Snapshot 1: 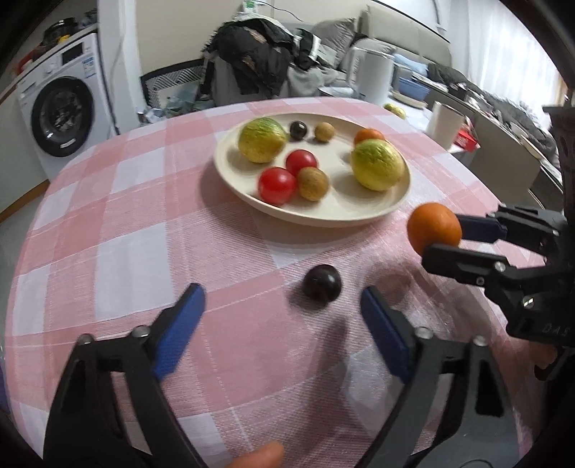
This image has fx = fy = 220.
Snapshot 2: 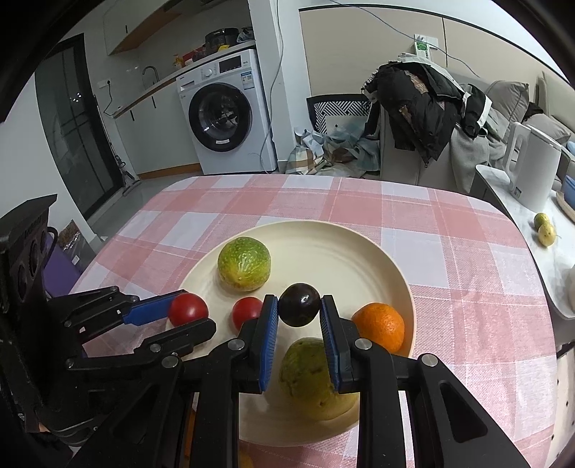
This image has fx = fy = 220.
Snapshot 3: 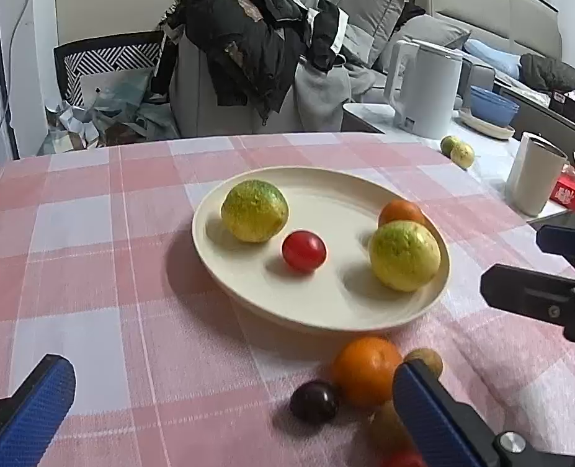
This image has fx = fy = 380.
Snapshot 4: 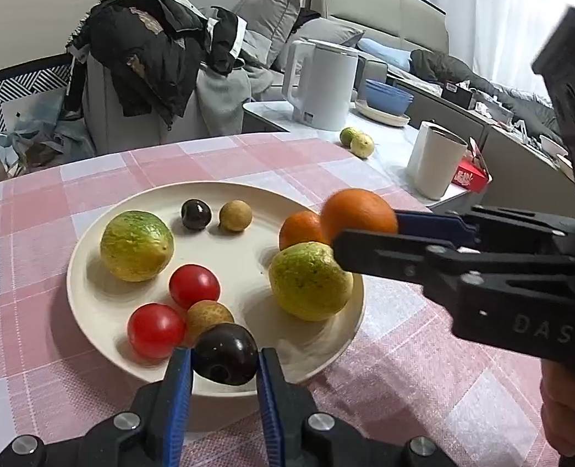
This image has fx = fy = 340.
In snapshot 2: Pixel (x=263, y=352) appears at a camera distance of 7.4 cm.
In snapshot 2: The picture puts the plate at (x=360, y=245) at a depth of 19.1 cm.
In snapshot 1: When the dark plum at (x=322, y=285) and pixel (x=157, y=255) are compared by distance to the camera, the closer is the dark plum at (x=322, y=285).
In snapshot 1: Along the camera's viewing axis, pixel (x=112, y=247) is 16.2 cm out.
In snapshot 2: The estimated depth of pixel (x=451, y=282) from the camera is 16.6 cm.
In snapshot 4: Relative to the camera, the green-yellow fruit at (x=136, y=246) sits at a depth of 19.6 cm.
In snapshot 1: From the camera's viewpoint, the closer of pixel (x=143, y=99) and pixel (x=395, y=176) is pixel (x=395, y=176).
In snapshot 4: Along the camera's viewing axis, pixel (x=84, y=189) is 31.2 cm out.
